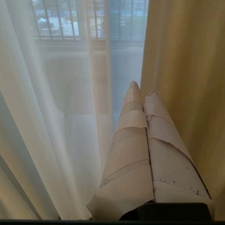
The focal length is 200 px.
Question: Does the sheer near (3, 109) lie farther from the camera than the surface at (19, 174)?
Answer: No

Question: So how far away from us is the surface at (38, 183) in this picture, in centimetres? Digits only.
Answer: 83.6

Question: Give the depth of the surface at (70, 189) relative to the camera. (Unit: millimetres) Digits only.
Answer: 896

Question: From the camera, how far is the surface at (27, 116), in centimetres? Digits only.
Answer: 60.9

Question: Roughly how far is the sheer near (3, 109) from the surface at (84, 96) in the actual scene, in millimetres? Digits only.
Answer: 222

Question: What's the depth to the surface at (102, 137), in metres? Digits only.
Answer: 0.712

